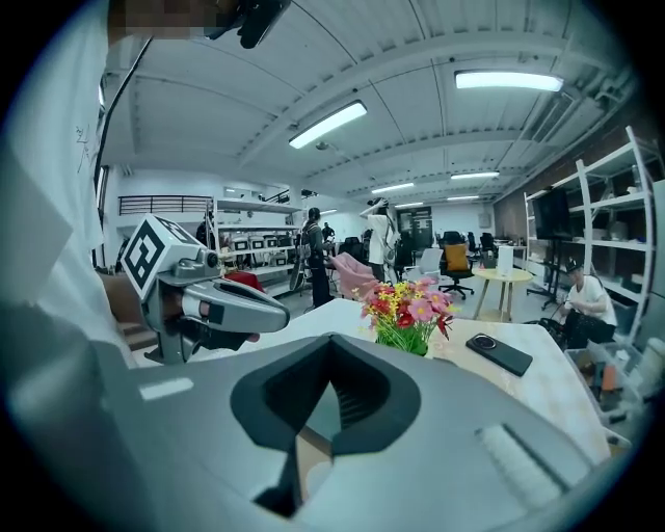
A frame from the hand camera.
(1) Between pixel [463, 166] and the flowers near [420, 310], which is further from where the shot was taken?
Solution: Pixel [463, 166]
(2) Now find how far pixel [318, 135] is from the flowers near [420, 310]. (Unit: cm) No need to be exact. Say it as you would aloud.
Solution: Two hundred forty-five centimetres
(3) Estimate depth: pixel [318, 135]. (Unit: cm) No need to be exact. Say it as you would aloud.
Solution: One hundred eighty-four centimetres
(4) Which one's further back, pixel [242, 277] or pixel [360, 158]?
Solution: Pixel [360, 158]
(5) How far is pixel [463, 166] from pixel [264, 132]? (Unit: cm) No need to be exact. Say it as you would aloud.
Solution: Four hundred eighty-three centimetres
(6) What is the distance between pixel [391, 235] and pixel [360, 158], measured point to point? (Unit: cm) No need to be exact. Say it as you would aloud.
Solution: Two hundred forty-three centimetres
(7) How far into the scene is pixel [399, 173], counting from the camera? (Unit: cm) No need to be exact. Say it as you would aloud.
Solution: Four hundred four centimetres
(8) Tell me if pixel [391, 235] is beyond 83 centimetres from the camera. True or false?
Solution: True
